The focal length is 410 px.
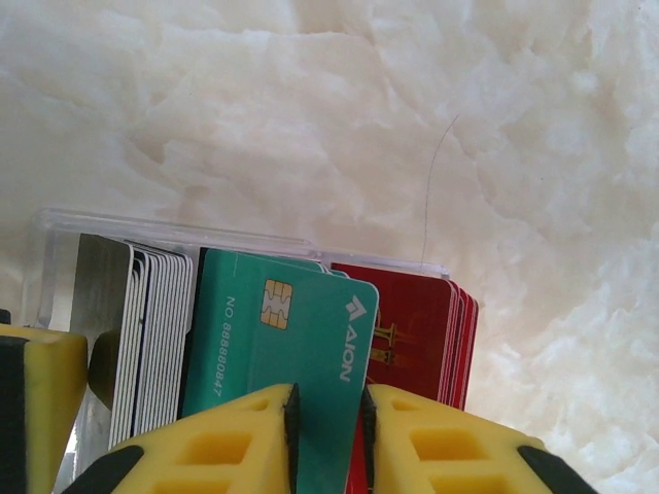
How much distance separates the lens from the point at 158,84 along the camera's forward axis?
14.2cm

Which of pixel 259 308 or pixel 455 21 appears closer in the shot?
pixel 259 308

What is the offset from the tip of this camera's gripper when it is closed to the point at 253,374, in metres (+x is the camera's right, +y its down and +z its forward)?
(-0.018, -0.007, 0.000)

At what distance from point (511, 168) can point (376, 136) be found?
73mm

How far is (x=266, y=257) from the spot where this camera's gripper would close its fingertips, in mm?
37

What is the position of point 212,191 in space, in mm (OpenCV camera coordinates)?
(-43, -22, 150)

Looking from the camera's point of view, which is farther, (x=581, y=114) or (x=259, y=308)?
(x=581, y=114)

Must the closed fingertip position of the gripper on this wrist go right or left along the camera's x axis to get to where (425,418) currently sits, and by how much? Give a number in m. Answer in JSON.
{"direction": "right", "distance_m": 0.017}

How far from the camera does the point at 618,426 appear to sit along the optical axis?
0.231 meters

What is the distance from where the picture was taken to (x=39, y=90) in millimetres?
131

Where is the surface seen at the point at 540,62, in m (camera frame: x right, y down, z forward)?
(0.103, -0.093, 0.196)

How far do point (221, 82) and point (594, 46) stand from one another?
19.1cm

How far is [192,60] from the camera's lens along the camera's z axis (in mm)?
145

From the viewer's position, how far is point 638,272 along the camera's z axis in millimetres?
229

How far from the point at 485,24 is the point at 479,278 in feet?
0.387

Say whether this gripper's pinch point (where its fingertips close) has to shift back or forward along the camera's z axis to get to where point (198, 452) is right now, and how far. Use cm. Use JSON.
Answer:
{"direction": "back", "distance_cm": 2.4}

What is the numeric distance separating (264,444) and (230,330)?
36 mm

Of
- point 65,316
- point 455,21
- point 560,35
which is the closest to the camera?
point 65,316

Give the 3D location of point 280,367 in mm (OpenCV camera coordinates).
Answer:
(-11, 26, 90)

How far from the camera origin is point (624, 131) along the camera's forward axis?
218 mm

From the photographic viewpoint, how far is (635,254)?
8.94 inches

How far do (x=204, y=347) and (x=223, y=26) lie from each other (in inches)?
4.62

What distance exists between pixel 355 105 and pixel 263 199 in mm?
55

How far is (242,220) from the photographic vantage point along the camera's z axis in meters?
0.155

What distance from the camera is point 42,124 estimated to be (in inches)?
5.18

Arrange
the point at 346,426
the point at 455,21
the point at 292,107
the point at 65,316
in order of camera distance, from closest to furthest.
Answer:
the point at 346,426, the point at 65,316, the point at 292,107, the point at 455,21

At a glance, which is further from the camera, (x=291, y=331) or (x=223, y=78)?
(x=223, y=78)
